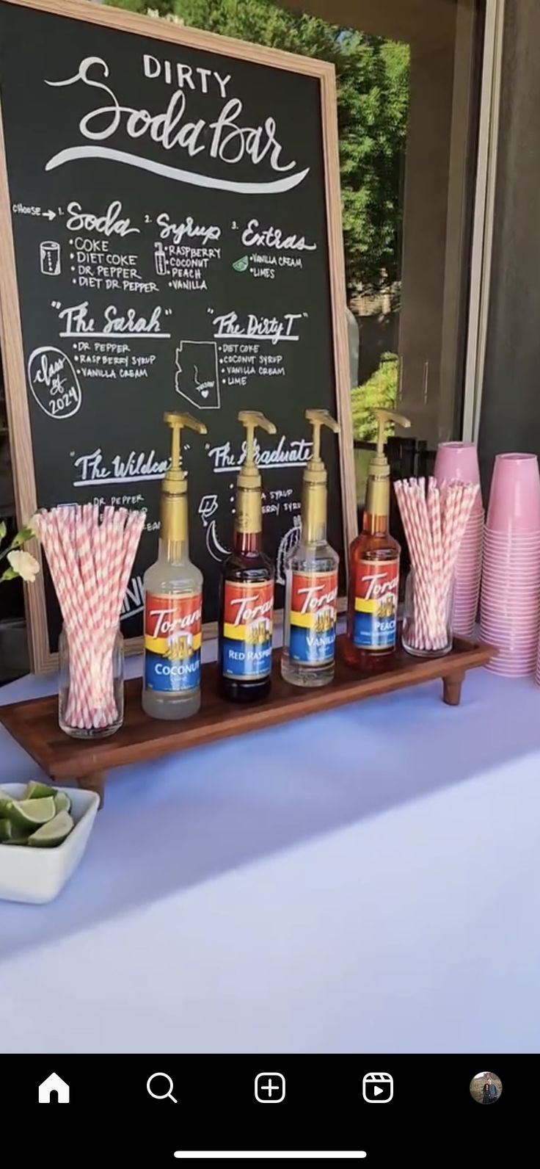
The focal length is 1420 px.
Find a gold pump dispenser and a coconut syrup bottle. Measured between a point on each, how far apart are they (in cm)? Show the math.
Gold pump dispenser: at (315, 481), depth ≈ 174.2 cm
Coconut syrup bottle: at (173, 598), depth ≈ 162.9 cm
Gap across the image ≈ 22.0 cm
Depth gap = 174.2 − 162.9 = 11.3 cm
Distance = √(gap across the image² + depth gap²) = √(22.0² + 11.3²) = 24.7 cm
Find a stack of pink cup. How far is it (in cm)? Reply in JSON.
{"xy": [471, 538], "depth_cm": 210.5}
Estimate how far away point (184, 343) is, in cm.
197.8
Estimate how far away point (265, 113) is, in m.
2.02
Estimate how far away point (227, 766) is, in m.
1.70
